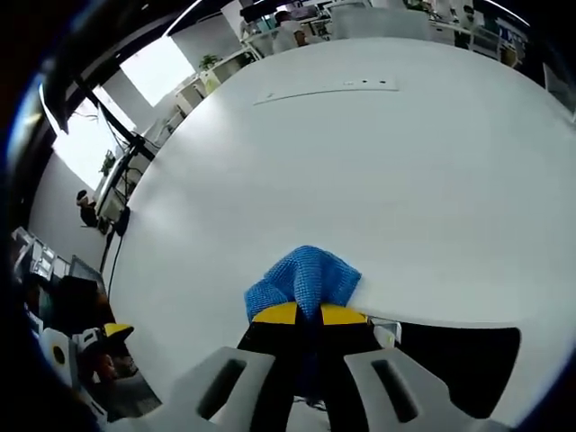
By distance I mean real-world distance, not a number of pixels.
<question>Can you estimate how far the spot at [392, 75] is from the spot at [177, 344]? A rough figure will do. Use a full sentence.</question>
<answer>Going straight from the spot at [177, 344] to the spot at [392, 75] covers 57 centimeters.</answer>
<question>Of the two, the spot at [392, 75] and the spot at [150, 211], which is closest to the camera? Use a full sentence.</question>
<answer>Between the spot at [392, 75] and the spot at [150, 211], the one closer to the camera is the spot at [392, 75].</answer>
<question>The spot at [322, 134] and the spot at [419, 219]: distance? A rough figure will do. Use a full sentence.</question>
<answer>The distance separating the spot at [322, 134] and the spot at [419, 219] is roughly 16 centimeters.</answer>
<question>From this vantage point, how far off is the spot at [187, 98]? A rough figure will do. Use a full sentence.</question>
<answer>Looking through the camera, the spot at [187, 98] is about 324 centimeters away.</answer>
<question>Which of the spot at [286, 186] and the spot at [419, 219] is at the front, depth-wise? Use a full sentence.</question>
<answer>Between the spot at [286, 186] and the spot at [419, 219], the lens is nearest to the spot at [419, 219].</answer>
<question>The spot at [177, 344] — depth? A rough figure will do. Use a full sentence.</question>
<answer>The range from the camera to the spot at [177, 344] is 16 centimeters.</answer>
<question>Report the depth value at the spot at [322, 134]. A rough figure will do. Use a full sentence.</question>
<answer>The image puts the spot at [322, 134] at a depth of 23 centimeters.</answer>
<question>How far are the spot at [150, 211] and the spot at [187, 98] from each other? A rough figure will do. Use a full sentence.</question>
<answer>The distance from the spot at [150, 211] to the spot at [187, 98] is 467 centimeters.</answer>
